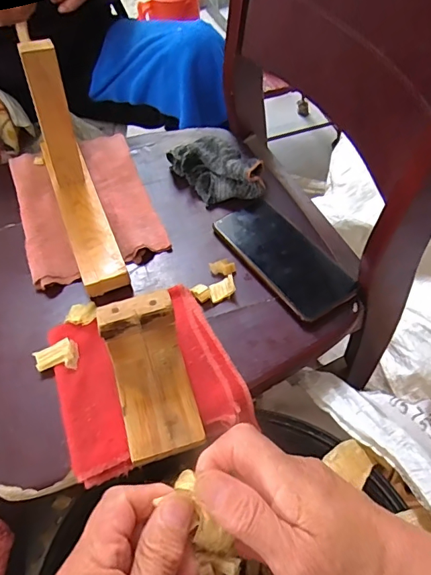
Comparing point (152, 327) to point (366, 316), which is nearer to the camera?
point (152, 327)

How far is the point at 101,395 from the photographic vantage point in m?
0.40

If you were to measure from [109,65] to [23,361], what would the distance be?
593mm

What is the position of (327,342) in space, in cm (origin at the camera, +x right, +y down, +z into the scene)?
(11.0, 5.3, 43.7)

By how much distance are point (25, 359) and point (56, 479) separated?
120 millimetres

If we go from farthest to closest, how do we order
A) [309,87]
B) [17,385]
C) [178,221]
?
[178,221] → [309,87] → [17,385]

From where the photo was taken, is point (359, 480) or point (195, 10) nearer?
point (359, 480)

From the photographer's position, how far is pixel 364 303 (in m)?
0.47

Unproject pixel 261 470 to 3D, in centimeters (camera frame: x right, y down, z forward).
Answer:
(2.5, 9.9, 24.4)

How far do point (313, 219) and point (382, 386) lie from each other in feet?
1.00

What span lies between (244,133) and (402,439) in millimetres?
449

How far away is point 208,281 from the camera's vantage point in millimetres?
483

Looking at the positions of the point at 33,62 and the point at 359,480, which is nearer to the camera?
the point at 359,480

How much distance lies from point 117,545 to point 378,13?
427mm

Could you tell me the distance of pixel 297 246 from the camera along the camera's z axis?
0.49m

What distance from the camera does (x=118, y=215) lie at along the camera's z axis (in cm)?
52.7

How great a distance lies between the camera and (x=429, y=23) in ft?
1.06

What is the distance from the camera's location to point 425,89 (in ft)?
1.09

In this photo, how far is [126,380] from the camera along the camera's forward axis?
1.278ft

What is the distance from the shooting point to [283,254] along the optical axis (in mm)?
483

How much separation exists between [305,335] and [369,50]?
0.854ft

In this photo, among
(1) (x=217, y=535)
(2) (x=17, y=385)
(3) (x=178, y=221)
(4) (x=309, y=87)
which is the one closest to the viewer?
(1) (x=217, y=535)

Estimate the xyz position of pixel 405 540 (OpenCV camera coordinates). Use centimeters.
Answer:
(9.6, 12.8, 22.7)
